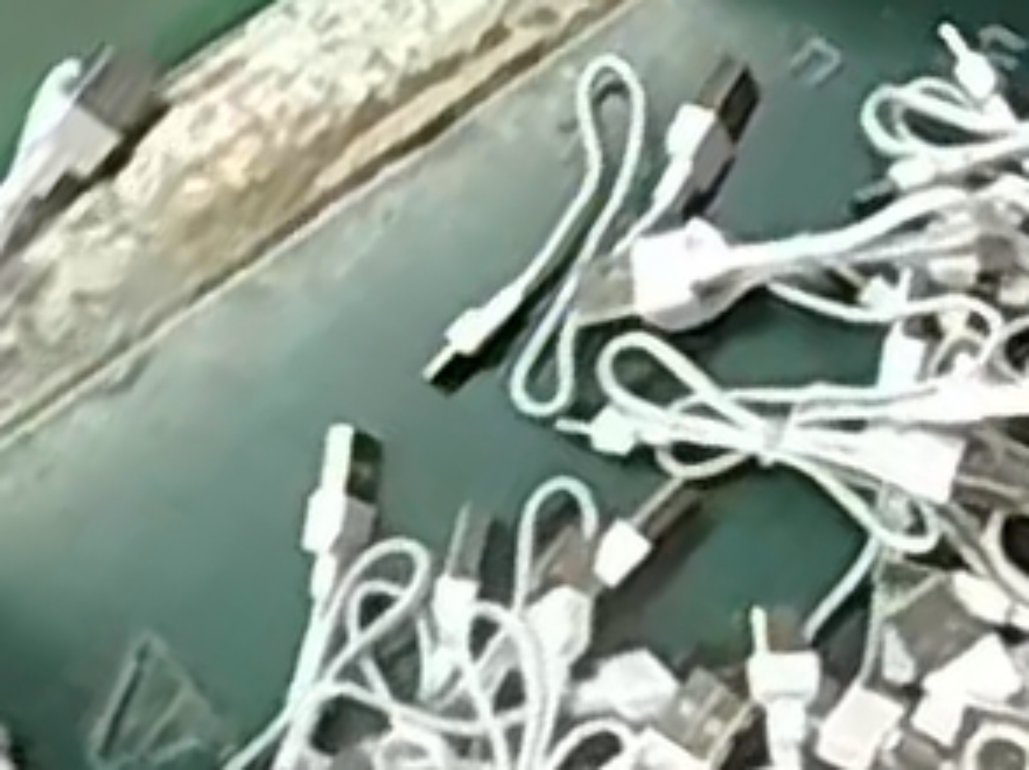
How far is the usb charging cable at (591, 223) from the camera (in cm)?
39.4
